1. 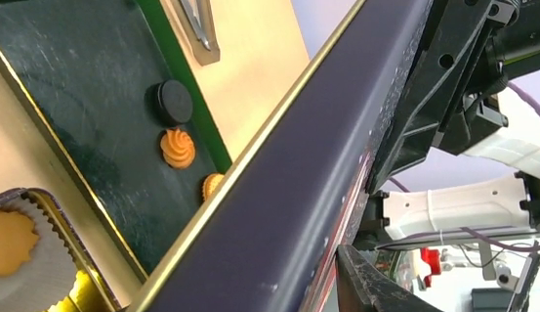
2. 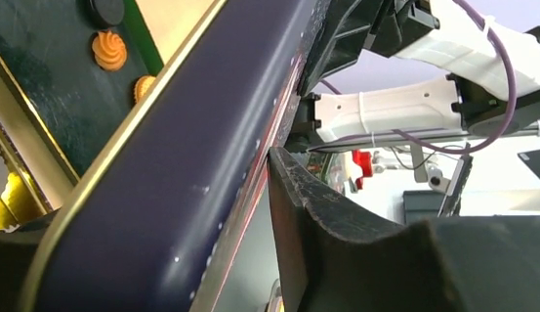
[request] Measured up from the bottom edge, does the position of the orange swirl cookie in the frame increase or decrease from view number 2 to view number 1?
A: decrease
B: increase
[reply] A
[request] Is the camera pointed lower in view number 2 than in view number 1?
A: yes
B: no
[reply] A
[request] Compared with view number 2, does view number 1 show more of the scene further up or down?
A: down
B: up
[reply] B
